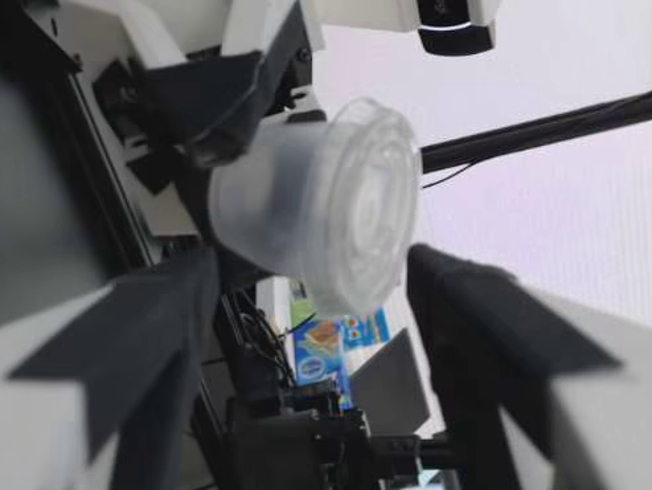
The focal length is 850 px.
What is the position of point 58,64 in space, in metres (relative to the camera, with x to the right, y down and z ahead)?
(-0.166, -0.112, 0.522)

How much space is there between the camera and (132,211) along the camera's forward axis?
57.5 cm

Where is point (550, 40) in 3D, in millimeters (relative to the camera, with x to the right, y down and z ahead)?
(233, -212, 868)

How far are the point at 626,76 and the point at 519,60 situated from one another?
0.391ft

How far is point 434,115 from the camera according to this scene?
0.897m

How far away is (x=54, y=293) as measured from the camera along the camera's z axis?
1.546ft

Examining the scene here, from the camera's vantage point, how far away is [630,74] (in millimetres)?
890

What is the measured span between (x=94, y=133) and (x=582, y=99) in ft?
1.849

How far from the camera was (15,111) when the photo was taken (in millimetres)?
475

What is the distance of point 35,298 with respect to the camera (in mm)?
446

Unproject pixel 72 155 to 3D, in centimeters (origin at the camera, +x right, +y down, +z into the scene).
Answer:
(-16.3, -5.7, 54.2)

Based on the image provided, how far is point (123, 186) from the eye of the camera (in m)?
0.570

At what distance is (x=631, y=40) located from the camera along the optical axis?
87.2 cm

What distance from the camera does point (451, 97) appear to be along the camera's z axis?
2.916ft

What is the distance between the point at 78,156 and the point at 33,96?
0.172 feet

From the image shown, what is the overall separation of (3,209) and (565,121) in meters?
0.561
